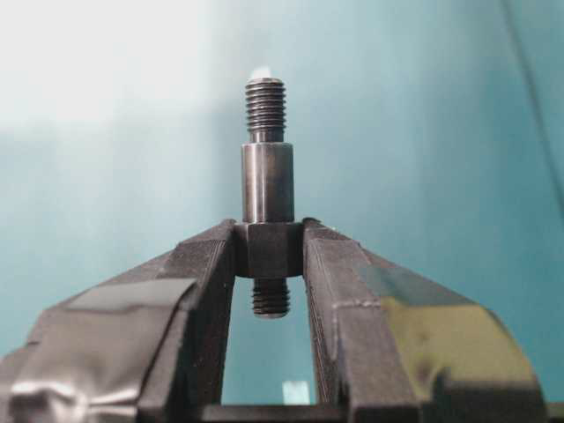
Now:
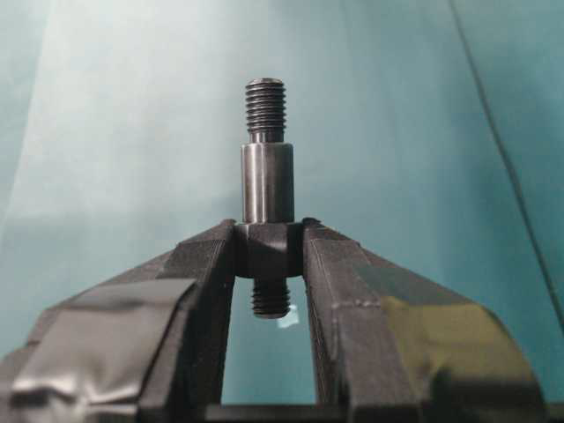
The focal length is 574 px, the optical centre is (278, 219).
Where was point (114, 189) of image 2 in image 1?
[97, 115]
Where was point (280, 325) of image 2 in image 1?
hidden
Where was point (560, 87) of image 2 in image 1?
out of view
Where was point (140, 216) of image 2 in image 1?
[126, 145]
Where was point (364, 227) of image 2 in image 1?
[368, 160]
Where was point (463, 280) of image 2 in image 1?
[473, 218]
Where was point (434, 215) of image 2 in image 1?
[443, 147]
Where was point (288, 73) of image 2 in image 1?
out of view
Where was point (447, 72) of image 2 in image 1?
out of view
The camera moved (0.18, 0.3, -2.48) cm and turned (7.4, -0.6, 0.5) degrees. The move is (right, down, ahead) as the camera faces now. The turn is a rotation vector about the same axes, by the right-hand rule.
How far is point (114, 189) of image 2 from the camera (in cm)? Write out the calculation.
In image 1: (97, 115)
Lens distortion: small
Corrected for the turn = (97, 115) rotated by (-7.4, 0.6, -0.5) degrees = (106, 192)
Parallax in x = 106 − 114 = -8 px, too small to triangulate
Depth by eye ≈ 38.8 cm
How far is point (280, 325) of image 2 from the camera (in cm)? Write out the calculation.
In image 1: hidden, so can't triangulate
Depth by eye ≈ 32.9 cm
